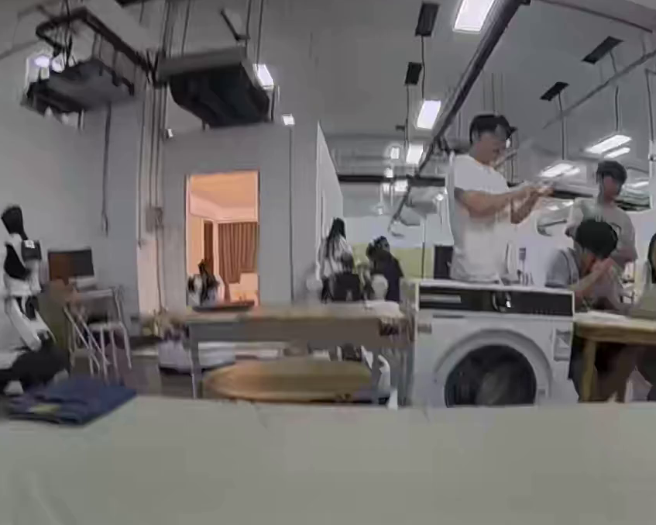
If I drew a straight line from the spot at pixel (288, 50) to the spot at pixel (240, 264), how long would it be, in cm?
They're about 424.2 cm apart.
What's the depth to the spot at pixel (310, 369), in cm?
199.0 cm or so.
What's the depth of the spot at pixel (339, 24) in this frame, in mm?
Looks like 7057 mm.
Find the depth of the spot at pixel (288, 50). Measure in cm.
Around 783.7 cm.
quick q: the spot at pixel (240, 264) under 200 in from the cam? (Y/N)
N
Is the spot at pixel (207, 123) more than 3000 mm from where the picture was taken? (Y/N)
Y
